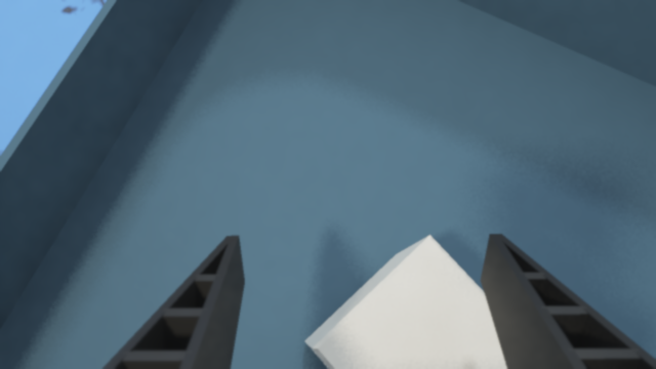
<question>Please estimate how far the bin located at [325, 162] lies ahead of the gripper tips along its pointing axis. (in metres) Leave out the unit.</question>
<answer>0.079</answer>
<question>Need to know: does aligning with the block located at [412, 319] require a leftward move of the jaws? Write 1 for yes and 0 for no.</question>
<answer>0</answer>
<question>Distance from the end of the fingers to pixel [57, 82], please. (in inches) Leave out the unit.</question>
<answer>4.2</answer>
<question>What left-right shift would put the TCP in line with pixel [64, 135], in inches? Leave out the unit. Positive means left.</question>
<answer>+3.8</answer>
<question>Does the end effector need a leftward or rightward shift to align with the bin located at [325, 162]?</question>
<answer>left</answer>
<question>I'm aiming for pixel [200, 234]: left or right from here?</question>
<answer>left</answer>
